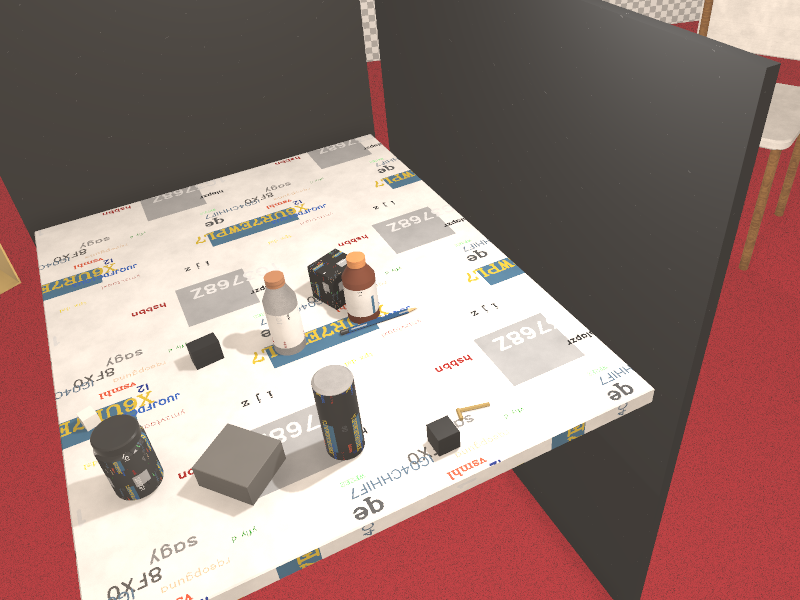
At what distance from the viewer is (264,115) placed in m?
1.55

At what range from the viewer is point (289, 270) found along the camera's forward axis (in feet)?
4.20

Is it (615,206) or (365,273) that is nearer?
(615,206)

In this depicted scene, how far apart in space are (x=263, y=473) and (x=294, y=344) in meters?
0.25

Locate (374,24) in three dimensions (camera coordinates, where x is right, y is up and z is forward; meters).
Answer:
(-0.143, 1.543, 3.907)

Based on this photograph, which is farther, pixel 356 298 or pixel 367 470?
pixel 356 298

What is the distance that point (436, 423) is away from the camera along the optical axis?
92.7 cm

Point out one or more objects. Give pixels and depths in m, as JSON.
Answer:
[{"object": "pencil", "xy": [376, 321], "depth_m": 1.139}, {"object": "bottle", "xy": [283, 315], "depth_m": 1.052}]

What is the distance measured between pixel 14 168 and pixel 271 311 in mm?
717

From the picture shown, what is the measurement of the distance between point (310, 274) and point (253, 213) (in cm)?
34.0

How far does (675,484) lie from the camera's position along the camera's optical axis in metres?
1.67

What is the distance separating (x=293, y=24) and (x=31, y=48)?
50.4cm

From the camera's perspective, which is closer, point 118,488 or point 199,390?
point 118,488

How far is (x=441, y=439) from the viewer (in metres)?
0.91

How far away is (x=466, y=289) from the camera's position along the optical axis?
3.920 ft

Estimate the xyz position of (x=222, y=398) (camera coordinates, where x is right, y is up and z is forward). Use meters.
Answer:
(-0.265, -0.147, 1.041)

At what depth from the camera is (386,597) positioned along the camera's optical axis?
1.51m

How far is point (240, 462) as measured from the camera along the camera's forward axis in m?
0.90
